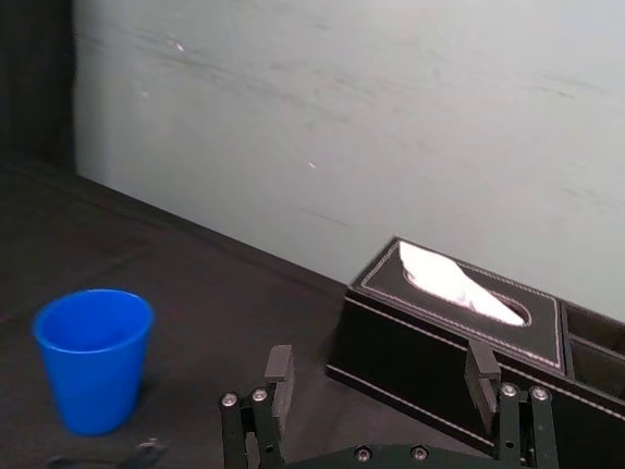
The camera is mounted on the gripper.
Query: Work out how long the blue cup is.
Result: 9.3 cm
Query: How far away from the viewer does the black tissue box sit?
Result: 33.7 cm
